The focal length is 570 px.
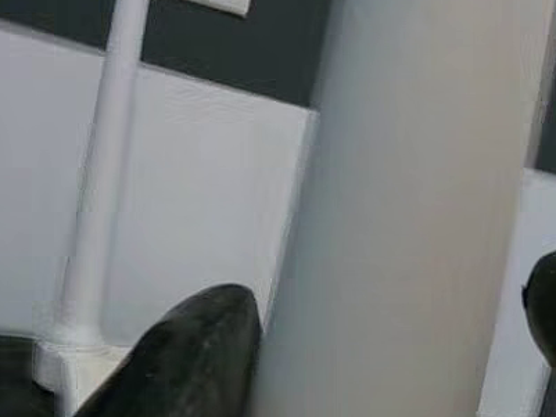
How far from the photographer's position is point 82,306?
57.5 cm

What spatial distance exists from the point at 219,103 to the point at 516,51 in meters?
0.549

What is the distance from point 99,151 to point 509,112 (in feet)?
1.763

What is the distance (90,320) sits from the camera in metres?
0.578

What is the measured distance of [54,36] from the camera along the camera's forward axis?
1.939 feet

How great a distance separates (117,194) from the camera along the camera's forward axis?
585 mm

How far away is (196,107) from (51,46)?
146 mm

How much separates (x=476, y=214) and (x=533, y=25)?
3.1 cm

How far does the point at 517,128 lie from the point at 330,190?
1.20 inches

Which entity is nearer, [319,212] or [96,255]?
[319,212]

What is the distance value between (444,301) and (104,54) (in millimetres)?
575

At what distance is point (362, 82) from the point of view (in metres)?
0.085

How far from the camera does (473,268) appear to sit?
8.3 centimetres

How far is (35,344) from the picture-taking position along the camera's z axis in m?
0.586

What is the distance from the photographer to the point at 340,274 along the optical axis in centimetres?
8.2

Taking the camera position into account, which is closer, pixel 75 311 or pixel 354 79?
pixel 354 79

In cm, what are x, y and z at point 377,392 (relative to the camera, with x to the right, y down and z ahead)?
(1.4, 2.6, 7.8)

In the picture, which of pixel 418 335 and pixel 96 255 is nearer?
pixel 418 335

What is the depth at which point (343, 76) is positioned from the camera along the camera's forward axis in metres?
0.088

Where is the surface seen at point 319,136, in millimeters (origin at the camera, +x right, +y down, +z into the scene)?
(7, -11, 91)

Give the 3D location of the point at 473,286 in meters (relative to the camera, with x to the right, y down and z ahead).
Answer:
(0.029, 0.012, 0.083)
